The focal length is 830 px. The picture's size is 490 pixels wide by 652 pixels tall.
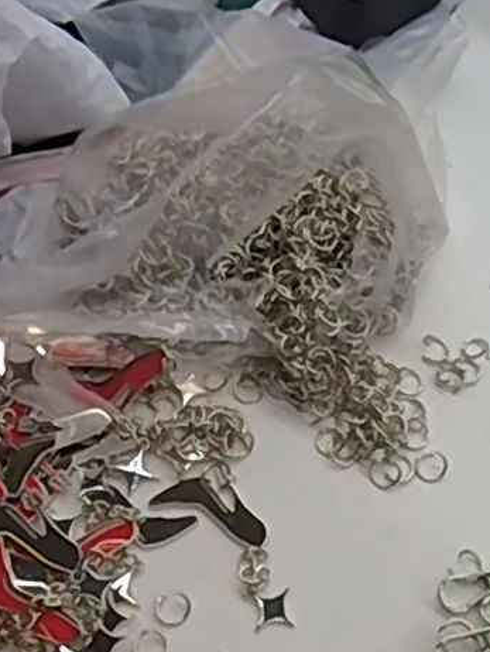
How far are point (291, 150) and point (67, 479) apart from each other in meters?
0.172

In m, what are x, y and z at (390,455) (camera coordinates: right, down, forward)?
(0.057, 0.051, 0.321)

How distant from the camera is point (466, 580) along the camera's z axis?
29.3 centimetres

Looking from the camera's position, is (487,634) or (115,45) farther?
(115,45)

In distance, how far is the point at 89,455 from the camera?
32.9 centimetres

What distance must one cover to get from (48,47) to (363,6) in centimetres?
16.4

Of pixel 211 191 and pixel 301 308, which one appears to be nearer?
pixel 301 308

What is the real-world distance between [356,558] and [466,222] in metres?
0.170

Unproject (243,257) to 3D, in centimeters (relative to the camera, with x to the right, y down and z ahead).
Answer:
(0.0, -2.8, 35.5)

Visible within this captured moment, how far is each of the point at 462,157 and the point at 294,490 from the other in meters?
0.191

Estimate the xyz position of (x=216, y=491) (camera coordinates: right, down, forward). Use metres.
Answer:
(-0.011, 0.065, 0.319)

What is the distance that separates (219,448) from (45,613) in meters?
0.089

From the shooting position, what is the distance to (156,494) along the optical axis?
321mm

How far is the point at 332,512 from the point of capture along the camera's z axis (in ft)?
1.024

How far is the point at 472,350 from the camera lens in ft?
1.136

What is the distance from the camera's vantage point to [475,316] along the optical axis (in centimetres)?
35.7

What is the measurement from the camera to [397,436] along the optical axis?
32.2 centimetres

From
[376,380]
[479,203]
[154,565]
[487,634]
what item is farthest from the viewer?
[479,203]

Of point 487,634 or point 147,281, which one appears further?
point 147,281

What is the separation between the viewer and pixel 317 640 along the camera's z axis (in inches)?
11.28

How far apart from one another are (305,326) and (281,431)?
4.4 centimetres

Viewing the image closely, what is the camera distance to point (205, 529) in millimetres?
312

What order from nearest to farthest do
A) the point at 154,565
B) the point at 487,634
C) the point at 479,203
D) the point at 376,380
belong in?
the point at 487,634
the point at 154,565
the point at 376,380
the point at 479,203
